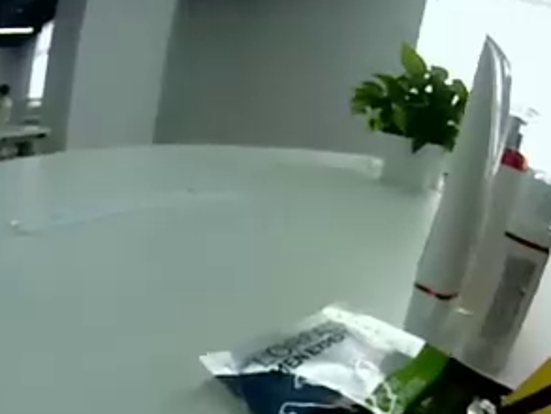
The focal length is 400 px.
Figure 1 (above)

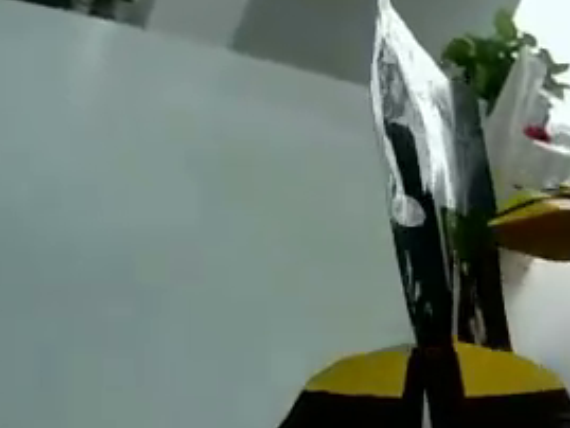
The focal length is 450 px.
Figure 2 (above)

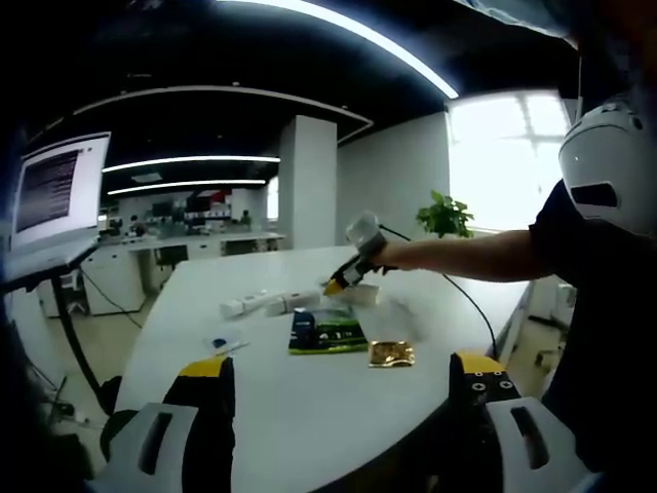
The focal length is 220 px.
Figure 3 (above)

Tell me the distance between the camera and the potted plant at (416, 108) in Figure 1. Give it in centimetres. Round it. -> ~90 cm
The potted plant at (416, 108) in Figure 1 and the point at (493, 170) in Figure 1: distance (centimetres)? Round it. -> ~76 cm
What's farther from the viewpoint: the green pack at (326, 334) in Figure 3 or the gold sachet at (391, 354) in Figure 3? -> the green pack
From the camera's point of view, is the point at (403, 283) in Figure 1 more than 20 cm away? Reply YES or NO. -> YES
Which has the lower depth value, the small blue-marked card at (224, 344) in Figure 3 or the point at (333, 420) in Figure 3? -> the point at (333, 420) in Figure 3
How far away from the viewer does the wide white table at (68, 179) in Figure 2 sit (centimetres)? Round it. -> ~27 cm
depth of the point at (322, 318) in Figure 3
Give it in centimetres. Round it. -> ~39 cm
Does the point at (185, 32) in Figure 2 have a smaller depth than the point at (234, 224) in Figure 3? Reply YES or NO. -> YES
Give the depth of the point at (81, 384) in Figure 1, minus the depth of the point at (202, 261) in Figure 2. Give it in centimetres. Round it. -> -10 cm
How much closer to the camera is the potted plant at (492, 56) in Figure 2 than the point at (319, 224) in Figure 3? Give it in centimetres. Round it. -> 215 cm
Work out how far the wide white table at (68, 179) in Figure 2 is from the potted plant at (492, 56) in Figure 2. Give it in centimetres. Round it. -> ~104 cm
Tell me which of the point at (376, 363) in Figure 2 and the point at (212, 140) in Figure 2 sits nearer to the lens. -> the point at (376, 363) in Figure 2
